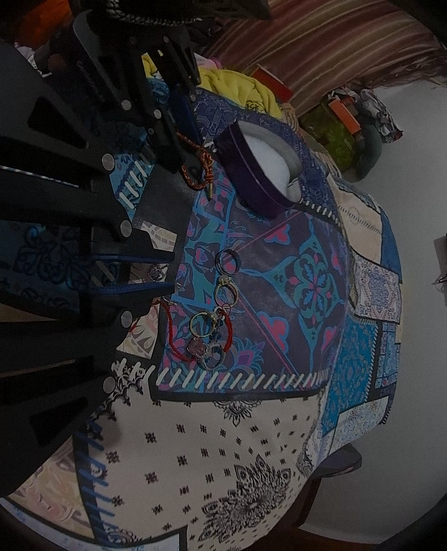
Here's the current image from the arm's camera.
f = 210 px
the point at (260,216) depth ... 20.1 cm
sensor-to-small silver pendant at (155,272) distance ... 13.1 cm
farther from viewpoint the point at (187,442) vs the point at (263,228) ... the point at (263,228)
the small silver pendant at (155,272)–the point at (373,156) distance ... 174.0 cm
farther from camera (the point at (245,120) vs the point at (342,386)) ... the point at (342,386)
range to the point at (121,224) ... 7.4 cm
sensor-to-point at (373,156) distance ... 110.2 cm
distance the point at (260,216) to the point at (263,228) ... 1.4 cm
